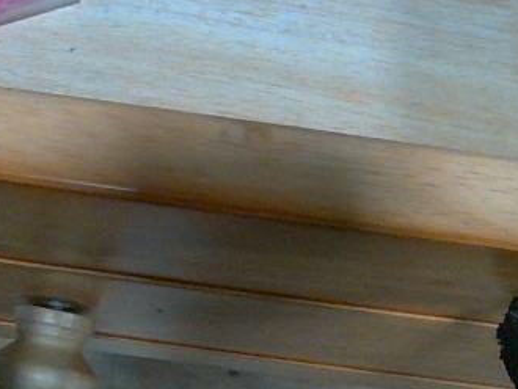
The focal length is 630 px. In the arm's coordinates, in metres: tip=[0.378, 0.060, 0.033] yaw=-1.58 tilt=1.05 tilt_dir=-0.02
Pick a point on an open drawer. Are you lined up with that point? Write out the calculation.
Open drawer: pixel (151, 160)
Spot straight below the gripper: (234, 311)
Offset right in the picture ≈ -0.014 m
Offset up in the picture ≈ 0.007 m
Picture right, in the arm's axes = (cos(yaw), sin(yaw)) = (cos(-1.58), sin(-1.58)) = (-0.009, -1.000)
Picture up, in the arm's axes = (-sin(yaw), cos(yaw)) = (1.000, -0.009)
Move = offset right · picture right + offset up · picture up = -0.014 · (-0.009, -1.000) + 0.007 · (1.000, -0.009) = (0.007, 0.014) m
Target = tip + move = (0.378, 0.060) + (0.007, 0.014) = (0.385, 0.074) m
Length of the move = √(0.007² + 0.014²) = 0.016 m
Lined up (within 0.02 m)? 0.016 < 0.02, so yes
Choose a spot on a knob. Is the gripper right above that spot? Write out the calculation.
Knob: pixel (44, 356)
Spot straight below the gripper: (234, 311)
Offset right in the picture ≈ -0.033 m
Offset up in the picture ≈ -0.003 m
Picture right, in the arm's axes = (cos(yaw), sin(yaw)) = (cos(-1.58), sin(-1.58)) = (-0.009, -1.000)
Picture up, in the arm's axes = (-sin(yaw), cos(yaw)) = (1.000, -0.009)
Move = offset right · picture right + offset up · picture up = -0.033 · (-0.009, -1.000) + (-0.003) · (1.000, -0.009) = (-0.003, 0.033) m
Target = tip + move = (0.378, 0.060) + (-0.003, 0.033) = (0.375, 0.093) m
Length of the move = √((-0.003)² + 0.033²) = 0.033 m
Lined up (within 0.02 m)? 0.033 ≥ 0.02, so no
